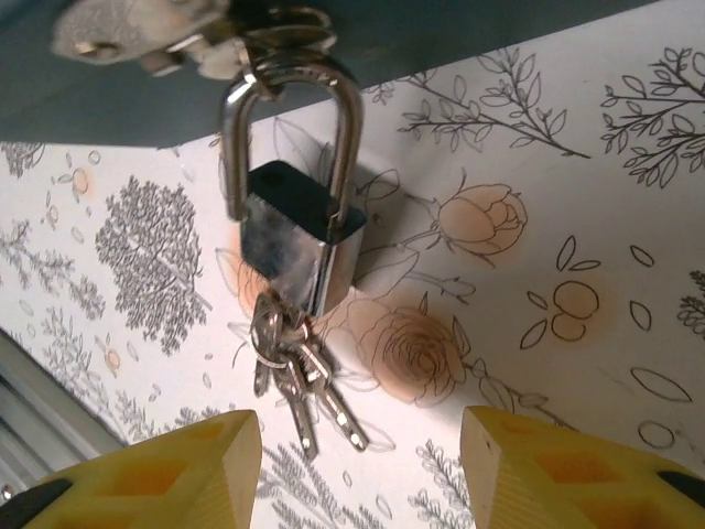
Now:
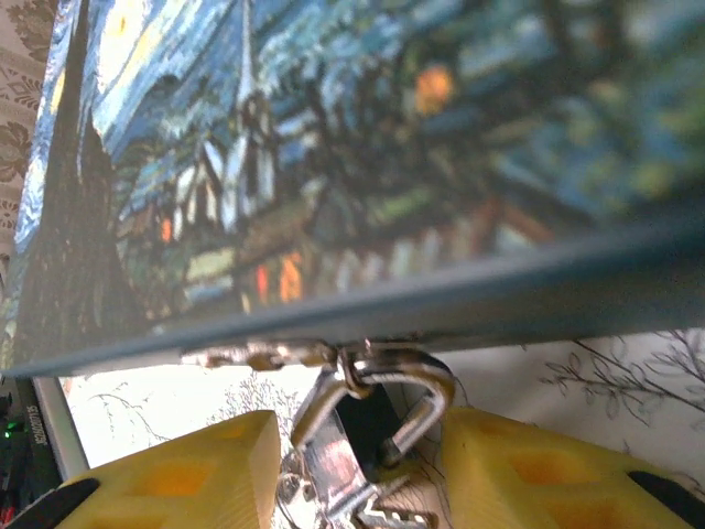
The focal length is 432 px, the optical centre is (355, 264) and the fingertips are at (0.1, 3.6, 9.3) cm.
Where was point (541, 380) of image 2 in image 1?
[399, 130]
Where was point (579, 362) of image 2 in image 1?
[430, 107]
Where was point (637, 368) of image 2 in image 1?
[474, 105]
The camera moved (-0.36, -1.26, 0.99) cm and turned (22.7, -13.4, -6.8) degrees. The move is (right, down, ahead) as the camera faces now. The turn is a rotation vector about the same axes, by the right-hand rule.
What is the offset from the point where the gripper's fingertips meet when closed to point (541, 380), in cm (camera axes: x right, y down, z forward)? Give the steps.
In image 1: (399, 130)
Lens distortion: small
With the camera's turn undone = (399, 130) rotated by (-22.7, 13.4, 6.8) degrees = (509, 316)
Disparity in y = 316 − 380 = -64 px
Pixels from centre = 316 − 264 = 52 px
Depth = (focal length × move down − pixels from centre × move ahead) ÷ disparity = (432 × (-1.26) − 52 × 0.99) ÷ (-64) = (-544.32 − 51.48) ÷ (-64) = -595.8 ÷ (-64) = 9.3 cm
Right of the camera = (x − centre x) × depth ÷ focal length = (541 − 355) × 9.3 ÷ 432 = 4.0 cm
Down from the camera = (y − centre y) × depth ÷ focal length = (380 − 264) × 9.3 ÷ 432 = 2.5 cm
Offset = (right, down, depth) − fingertips = (4.0, 2.5, 9.3) − (0.1, 3.6, 9.3) = (3.9, -1.1, 0.0) cm
Between the fingers? maybe
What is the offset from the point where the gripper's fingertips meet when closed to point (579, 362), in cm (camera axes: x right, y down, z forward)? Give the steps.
In image 1: (430, 107)
Lens distortion: small
With the camera's turn undone = (430, 107) rotated by (-22.7, 13.4, 6.8) degrees = (542, 296)
Disparity in y = 296 − 362 = -66 px
Pixels from centre = 296 − 264 = 32 px
Depth = (focal length × move down − pixels from centre × move ahead) ÷ disparity = (432 × (-1.26) − 32 × 0.99) ÷ (-66) = (-544.32 − 31.68) ÷ (-66) = -576 ÷ (-66) = 8.7 cm
Right of the camera = (x − centre x) × depth ÷ focal length = (579 − 355) × 8.7 ÷ 432 = 4.5 cm
Down from the camera = (y − centre y) × depth ÷ focal length = (362 − 264) × 8.7 ÷ 432 = 2.0 cm
Offset = (right, down, depth) − fingertips = (4.5, 2.0, 8.7) − (0.1, 3.6, 9.3) = (4.4, -1.6, -0.6) cm
Between the fingers? maybe
